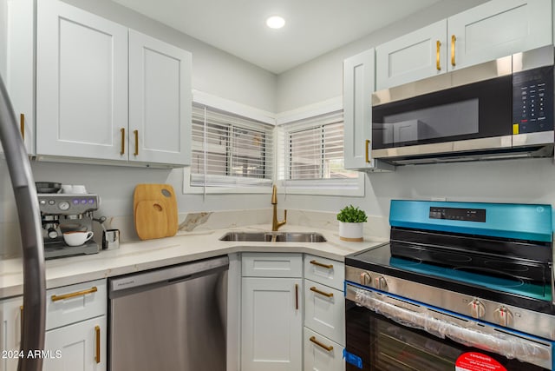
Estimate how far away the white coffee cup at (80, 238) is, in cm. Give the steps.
Edge pixels: (63, 237), (93, 235)
Actual size ≈ 16.1 cm
Apparent size = √((93 - 63)² + (237 - 235)²) = 30 px
Focal length ≈ 280 px
Depth = focal length × actual size / apparent size = 280 × 16.1 / 30 = 150.3 cm
